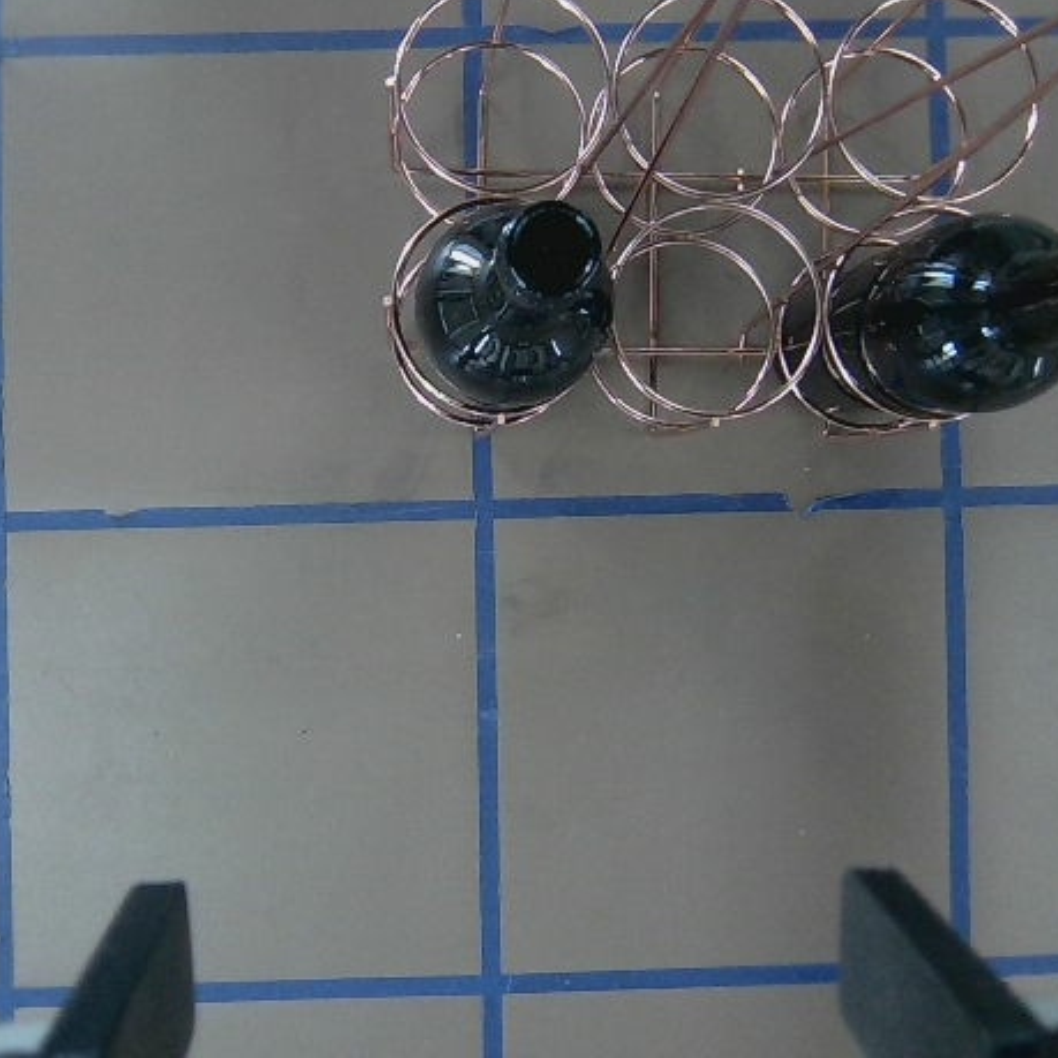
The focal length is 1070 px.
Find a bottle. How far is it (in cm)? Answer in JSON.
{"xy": [545, 303], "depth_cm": 29.1}
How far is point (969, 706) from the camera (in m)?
0.54
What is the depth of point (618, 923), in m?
0.54
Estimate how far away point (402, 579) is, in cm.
53.5
